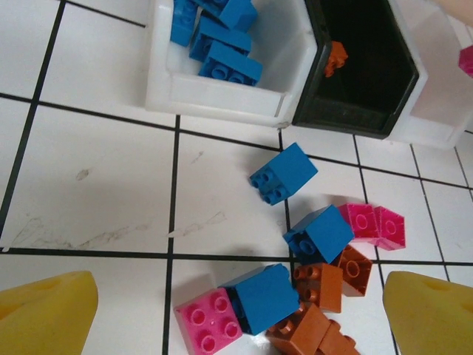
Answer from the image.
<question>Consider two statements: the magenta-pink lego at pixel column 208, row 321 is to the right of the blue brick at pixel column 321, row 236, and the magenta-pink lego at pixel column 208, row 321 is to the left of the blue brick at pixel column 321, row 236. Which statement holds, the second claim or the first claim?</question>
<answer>the second claim</answer>
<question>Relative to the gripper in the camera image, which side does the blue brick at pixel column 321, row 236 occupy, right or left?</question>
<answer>right</answer>
